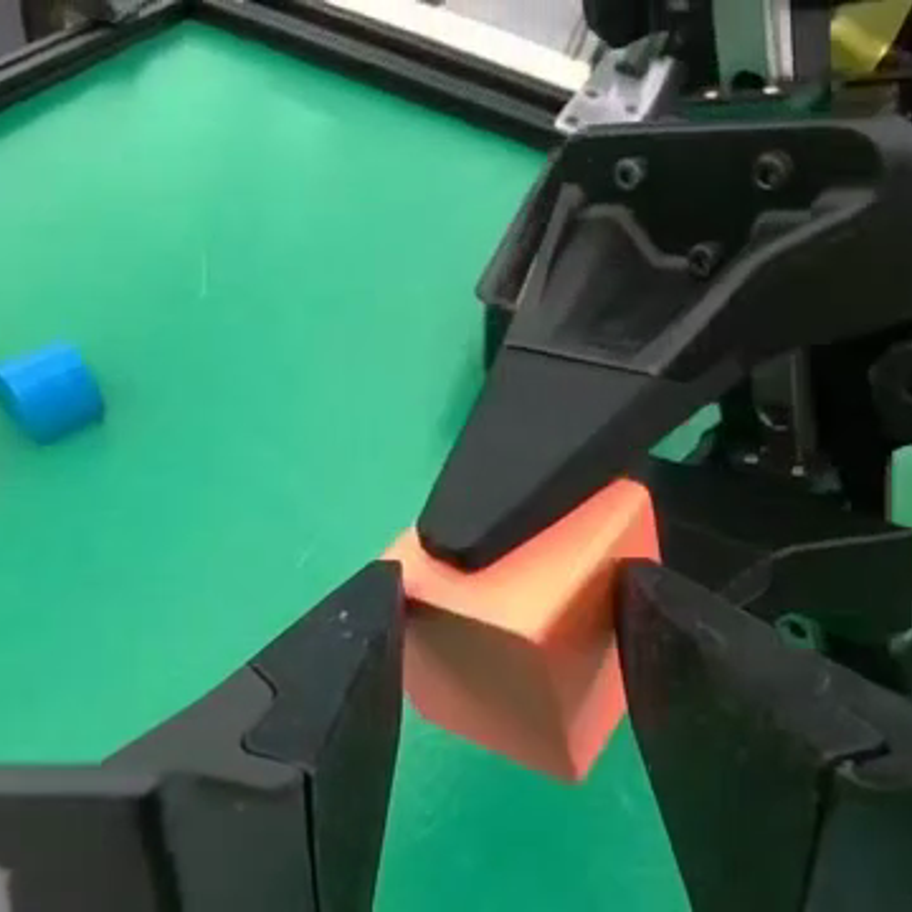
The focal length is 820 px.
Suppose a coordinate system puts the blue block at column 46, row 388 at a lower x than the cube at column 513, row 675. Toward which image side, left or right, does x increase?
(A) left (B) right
B
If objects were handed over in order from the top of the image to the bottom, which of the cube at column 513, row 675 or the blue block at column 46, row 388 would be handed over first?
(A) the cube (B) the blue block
B
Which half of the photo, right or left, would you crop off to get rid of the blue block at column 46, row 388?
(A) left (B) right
A
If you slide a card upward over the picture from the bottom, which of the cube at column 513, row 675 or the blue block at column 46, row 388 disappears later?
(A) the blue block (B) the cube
A
